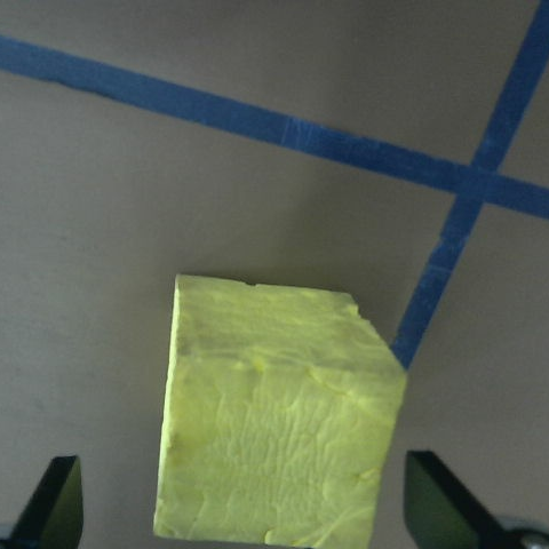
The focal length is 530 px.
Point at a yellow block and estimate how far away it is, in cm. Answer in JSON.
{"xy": [284, 383], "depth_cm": 13.3}
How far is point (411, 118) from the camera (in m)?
0.17
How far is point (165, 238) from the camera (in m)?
0.18
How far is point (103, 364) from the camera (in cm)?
19.8
